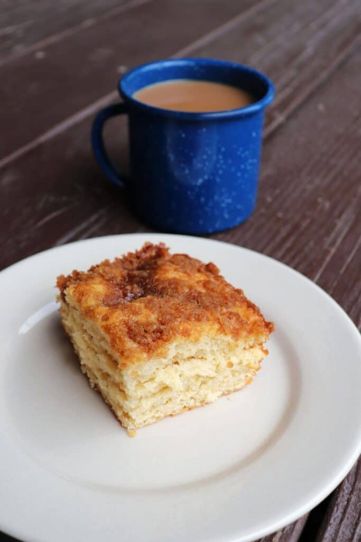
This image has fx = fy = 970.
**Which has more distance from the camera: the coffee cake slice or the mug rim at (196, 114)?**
mug rim

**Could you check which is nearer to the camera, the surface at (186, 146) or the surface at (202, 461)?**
surface at (202, 461)

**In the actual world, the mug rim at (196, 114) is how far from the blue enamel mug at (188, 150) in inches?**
0.9

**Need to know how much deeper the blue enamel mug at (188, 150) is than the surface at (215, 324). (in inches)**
3.5

